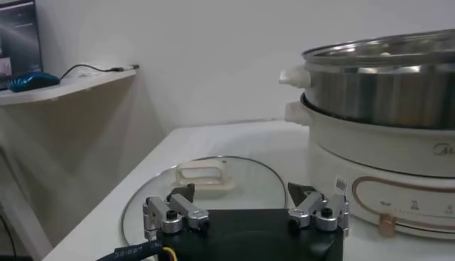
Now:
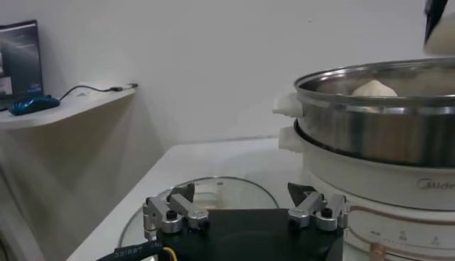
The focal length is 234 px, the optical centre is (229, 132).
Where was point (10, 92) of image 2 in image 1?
[9, 73]
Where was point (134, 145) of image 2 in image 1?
[135, 128]
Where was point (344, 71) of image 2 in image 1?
[353, 45]
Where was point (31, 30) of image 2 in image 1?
[29, 9]
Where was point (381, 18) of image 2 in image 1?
out of view
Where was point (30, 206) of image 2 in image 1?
[33, 190]
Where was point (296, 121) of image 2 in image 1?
[303, 95]
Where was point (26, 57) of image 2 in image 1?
[25, 37]
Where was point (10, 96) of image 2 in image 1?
[9, 77]
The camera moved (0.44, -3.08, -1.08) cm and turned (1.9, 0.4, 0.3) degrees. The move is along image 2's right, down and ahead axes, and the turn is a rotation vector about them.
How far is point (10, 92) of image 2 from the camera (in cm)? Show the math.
Same point in image 1: (9, 73)
Lens distortion: small
Corrected for the turn = (9, 73) rotated by (-1.9, -0.4, -0.3) degrees = (7, 82)
Disparity in y = 82 - 92 = -10 px
Pixels from centre = 82 - 132 = -50 px
Depth = (focal length * move down - pixels from centre * move ahead) / disparity = (234 * (-3.08) - (-50) * (-1.08)) / (-10) = (-720.72 - 54) / (-10) = -774.72 / (-10) = 77.5 cm
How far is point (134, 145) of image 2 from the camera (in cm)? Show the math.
Same point in image 1: (135, 128)
Lens distortion: small
Corrected for the turn = (135, 128) rotated by (-1.9, -0.4, -0.3) degrees = (133, 136)
Disparity in y = 136 - 145 = -9 px, too small to triangulate
Depth by eye: about 82.5 cm
